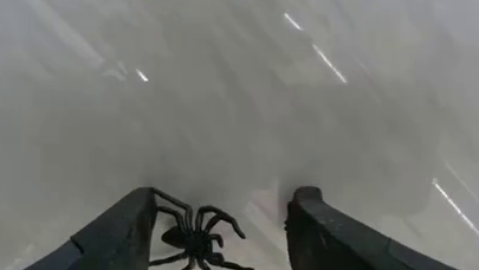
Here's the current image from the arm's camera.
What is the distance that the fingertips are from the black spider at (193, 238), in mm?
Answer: 12 mm
